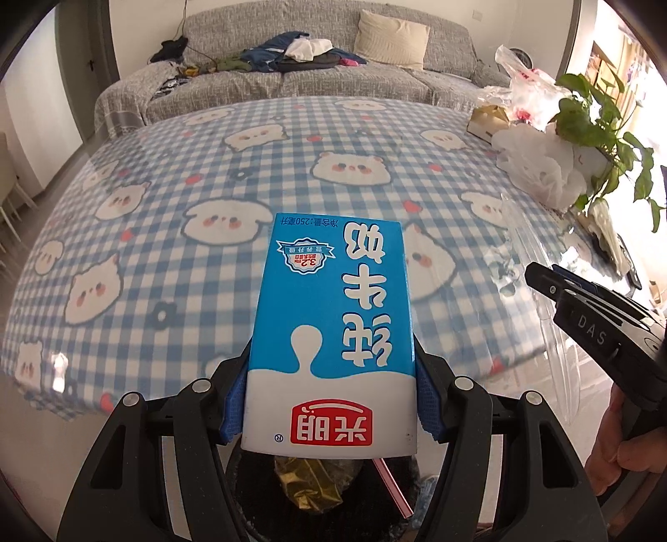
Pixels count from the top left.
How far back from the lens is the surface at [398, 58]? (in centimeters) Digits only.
105.6
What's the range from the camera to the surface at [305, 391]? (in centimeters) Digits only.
8.3
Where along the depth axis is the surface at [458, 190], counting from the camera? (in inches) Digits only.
12.2
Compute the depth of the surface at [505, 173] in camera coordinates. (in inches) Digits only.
14.2
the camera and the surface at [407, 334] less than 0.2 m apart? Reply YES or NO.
YES.
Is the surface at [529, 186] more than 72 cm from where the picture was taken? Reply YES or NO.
NO.
